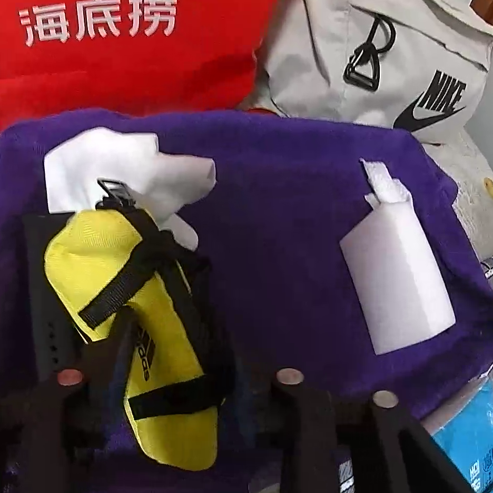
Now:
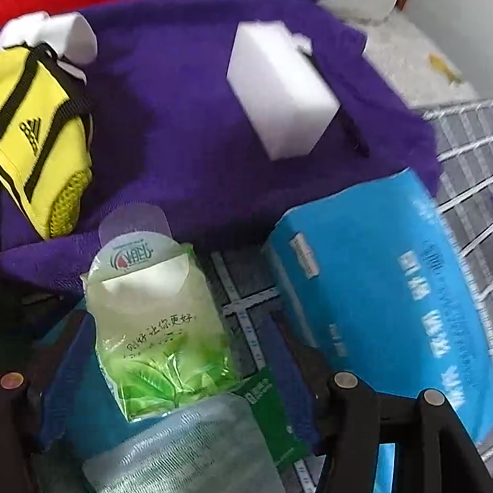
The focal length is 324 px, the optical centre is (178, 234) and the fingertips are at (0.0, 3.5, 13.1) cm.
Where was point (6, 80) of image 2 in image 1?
[105, 258]
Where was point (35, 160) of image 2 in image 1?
[147, 374]
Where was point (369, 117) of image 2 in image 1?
[452, 288]
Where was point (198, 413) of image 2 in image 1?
out of view
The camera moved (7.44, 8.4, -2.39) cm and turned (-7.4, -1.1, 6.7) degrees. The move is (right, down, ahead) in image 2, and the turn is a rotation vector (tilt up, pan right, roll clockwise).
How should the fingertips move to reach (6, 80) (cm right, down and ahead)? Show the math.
Match in image 1: (105, 258)
Lens distortion: too large to triangulate
Depth by eye ≈ 14.8 cm
Right of the camera ≈ -9.6 cm
Down from the camera ≈ -8.6 cm
From the fingertips = (right, down, depth) - fingertips = (-9.6, -8.6, 14.8) - (0.0, 3.5, 13.1) = (-9.6, -12.1, 1.7) cm
If I closed now, would that point be between the fingertips? no
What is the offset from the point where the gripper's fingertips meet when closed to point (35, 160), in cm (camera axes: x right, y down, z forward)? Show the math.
Match in image 1: (147, 374)
Lens distortion: too large to triangulate
Depth by eye ≈ 15.3 cm
Right of the camera ≈ -7.4 cm
Down from the camera ≈ -3.8 cm
From the fingertips = (right, down, depth) - fingertips = (-7.4, -3.8, 15.3) - (0.0, 3.5, 13.1) = (-7.4, -7.3, 2.2) cm
If I closed now, would that point be between the fingertips? no
